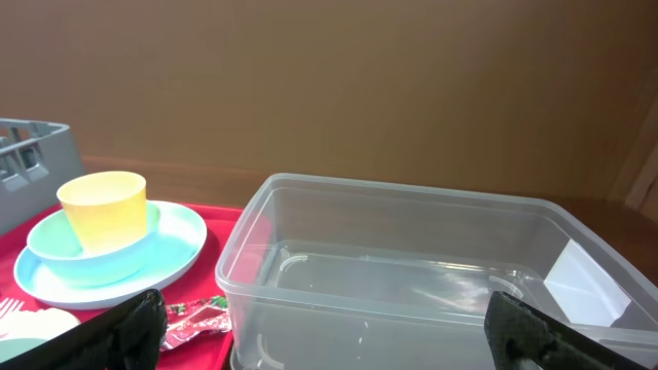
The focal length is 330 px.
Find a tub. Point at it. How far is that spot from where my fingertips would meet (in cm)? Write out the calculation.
Where the fingertips would meet: at (325, 306), depth: about 9.5 cm
Tub: at (411, 200), depth: about 35.8 cm
Ahead = object depth - fingertip depth = 35.8 - 9.5 = 26.3 cm
Right of the fingertips: about 9.2 cm
Down from the fingertips: about -1.6 cm
Total distance = sqrt(ahead^2 + right^2 + down^2) = sqrt(26.3^2 + 9.2^2 + (-1.6)^2) = 27.9 cm
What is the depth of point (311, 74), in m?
0.554
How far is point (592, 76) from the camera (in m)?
0.527
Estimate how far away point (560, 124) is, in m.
0.563
